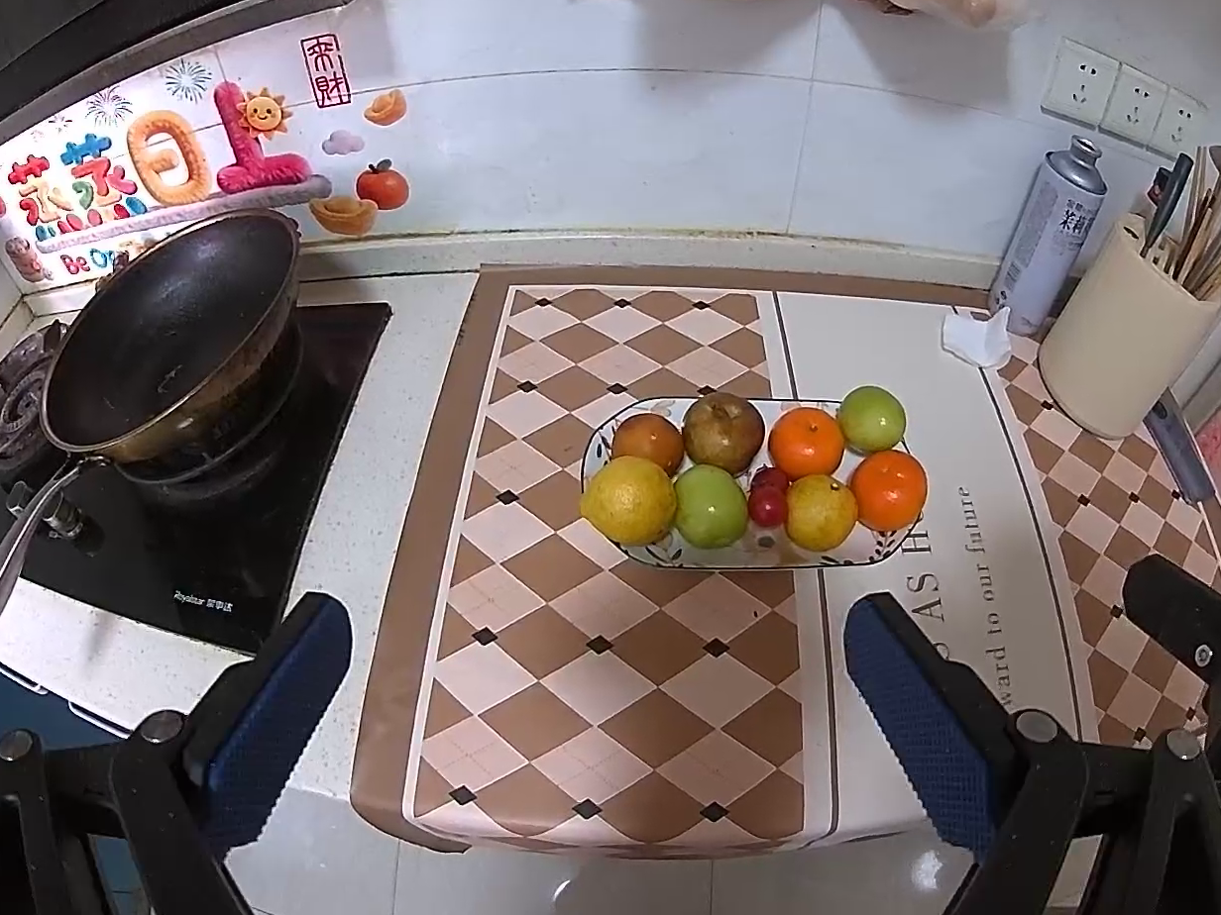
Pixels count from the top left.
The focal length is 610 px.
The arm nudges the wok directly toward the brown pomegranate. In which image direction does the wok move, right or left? Right
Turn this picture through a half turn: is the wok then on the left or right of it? Right
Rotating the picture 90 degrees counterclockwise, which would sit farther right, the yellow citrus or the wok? The yellow citrus
